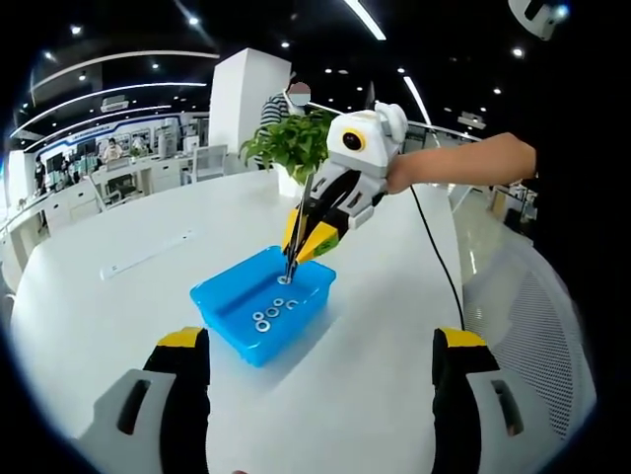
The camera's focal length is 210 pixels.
The distance from the camera to the spot at pixel column 155, row 150 is 3.65 m.
From where the picture was taken, the spot at pixel column 246, row 115 is about 2.64 m away.
The estimated depth of the spot at pixel column 201, row 192 from the camera is 0.78 m.
The segment joining the spot at pixel column 201, row 192 and the spot at pixel column 236, row 105 has a length of 2.60 m.
As for the spot at pixel column 364, row 181 and the spot at pixel column 455, row 342, the farther away is the spot at pixel column 364, row 181.
Comparing the spot at pixel column 236, row 105 and the spot at pixel column 217, row 134, the smaller distance from the camera belongs to the spot at pixel column 236, row 105.
